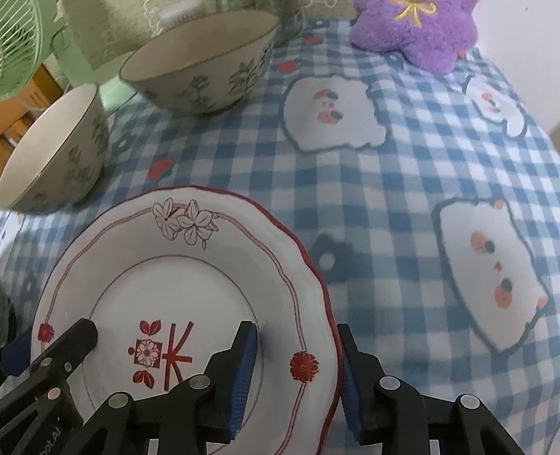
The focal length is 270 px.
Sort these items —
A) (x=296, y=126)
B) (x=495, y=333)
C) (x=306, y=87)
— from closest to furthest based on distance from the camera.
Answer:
1. (x=495, y=333)
2. (x=296, y=126)
3. (x=306, y=87)

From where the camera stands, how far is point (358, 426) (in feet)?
0.193

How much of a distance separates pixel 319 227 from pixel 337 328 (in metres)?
0.070

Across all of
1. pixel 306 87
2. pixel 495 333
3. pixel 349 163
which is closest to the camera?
pixel 495 333

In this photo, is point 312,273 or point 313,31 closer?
point 312,273

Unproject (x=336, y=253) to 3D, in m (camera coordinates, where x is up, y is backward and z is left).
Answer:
(-0.014, -0.146, -0.031)

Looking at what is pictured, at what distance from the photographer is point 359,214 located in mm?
155

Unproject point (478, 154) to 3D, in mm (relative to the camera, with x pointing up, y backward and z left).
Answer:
(64, -170, -156)

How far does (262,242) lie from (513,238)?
16.8 centimetres

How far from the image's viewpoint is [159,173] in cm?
19.3

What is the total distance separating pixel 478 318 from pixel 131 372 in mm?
200

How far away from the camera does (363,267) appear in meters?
0.140

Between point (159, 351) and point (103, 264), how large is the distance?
0.207 ft

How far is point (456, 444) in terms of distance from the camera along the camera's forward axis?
0.147ft

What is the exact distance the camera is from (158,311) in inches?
5.25

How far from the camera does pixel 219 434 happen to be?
0.056 meters

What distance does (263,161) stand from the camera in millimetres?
183

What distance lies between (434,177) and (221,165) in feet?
0.484

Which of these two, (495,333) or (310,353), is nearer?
(310,353)

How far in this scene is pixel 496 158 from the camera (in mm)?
168

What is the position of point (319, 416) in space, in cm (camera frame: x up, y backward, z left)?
(-6.6, -7.8, -1.3)

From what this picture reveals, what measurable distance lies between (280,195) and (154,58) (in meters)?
0.174

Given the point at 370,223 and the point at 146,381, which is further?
the point at 370,223
